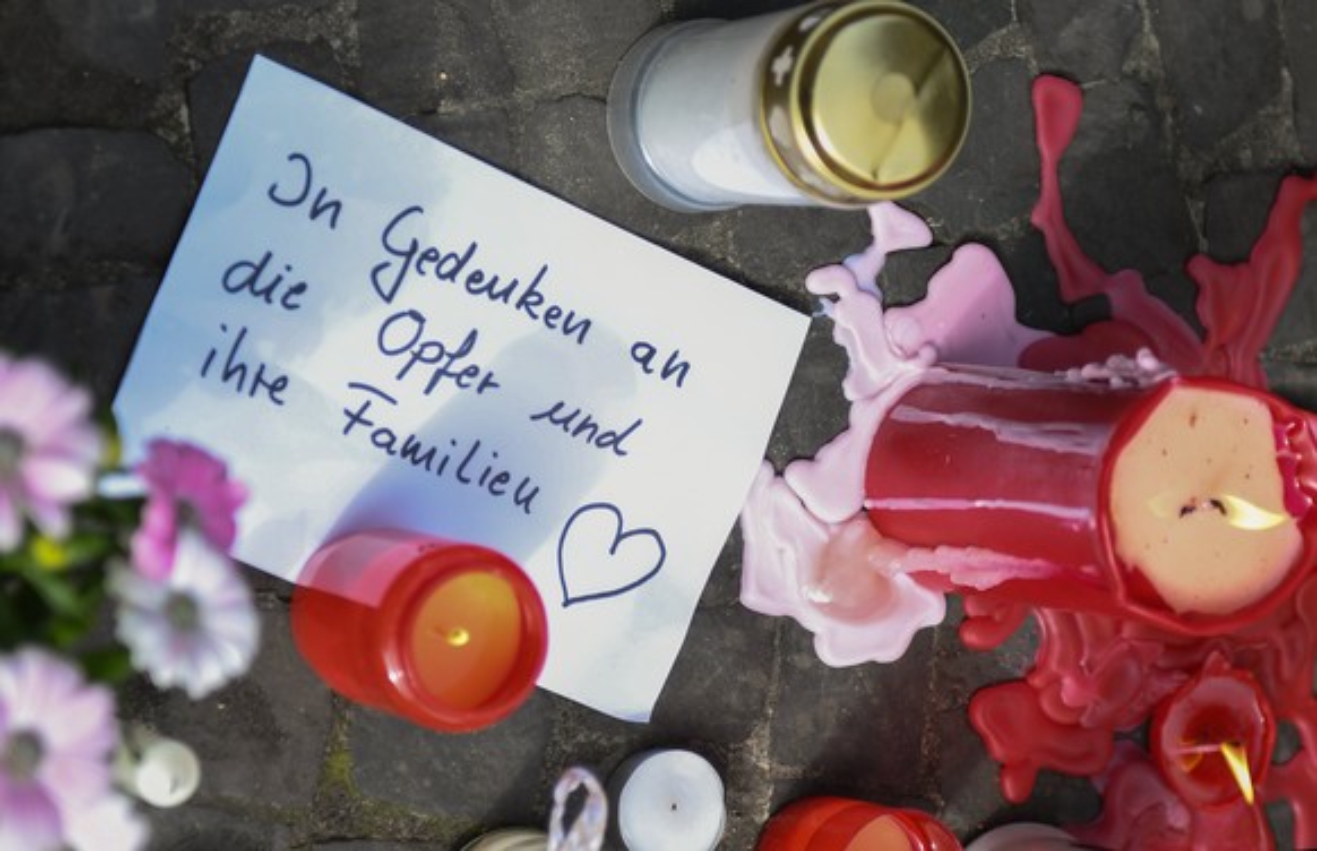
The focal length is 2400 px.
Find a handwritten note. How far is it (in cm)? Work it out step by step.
Pixel: (462, 372)
Opposite edges: (191, 222), (727, 528)
Apparent span = √((727 - 191)² + (528 - 222)²) = 617 px
True span ≈ 21.7 cm
Distance from the camera = focal length × true span / apparent span = 2400 × 21.7 / 617 = 84.4 cm
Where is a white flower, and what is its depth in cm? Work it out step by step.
Pixel: (188, 619)
Opposite edges: (179, 535), (213, 689)
Apparent span = √((213 - 179)² + (689 - 535)²) = 158 px
True span ≈ 4.2 cm
Distance from the camera = focal length × true span / apparent span = 2400 × 4.2 / 158 = 63.8 cm
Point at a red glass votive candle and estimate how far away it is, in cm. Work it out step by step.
Pixel: (422, 628)
Opposite edges: (295, 589), (541, 662)
Apparent span = √((541 - 295)² + (662 - 589)²) = 257 px
True span ≈ 8.4 cm
Distance from the camera = focal length × true span / apparent span = 2400 × 8.4 / 257 = 78.4 cm
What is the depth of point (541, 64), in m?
0.849
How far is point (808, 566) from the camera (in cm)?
88.8
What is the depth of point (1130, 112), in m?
0.929
